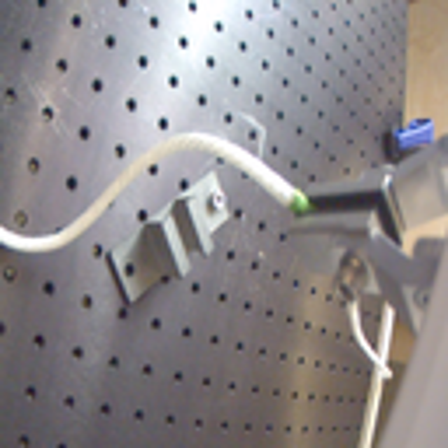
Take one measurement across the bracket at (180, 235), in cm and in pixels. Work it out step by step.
True size ~ 8.3 cm
Opposite edges: (120, 285), (223, 200)
Apparent size = sqrt((223 - 120)**2 + (285 - 200)**2) = 134 px
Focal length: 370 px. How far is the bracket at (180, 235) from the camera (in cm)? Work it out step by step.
Depth = focal length * true size / apparent size = 370 * 8.3 / 134 = 22.9 cm
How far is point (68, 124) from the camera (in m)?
0.203
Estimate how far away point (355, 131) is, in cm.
37.1
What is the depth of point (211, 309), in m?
0.266
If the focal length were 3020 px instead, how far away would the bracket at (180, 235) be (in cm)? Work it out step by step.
Depth = focal length * true size / apparent size = 3020 * 8.3 / 134 = 187.1 cm
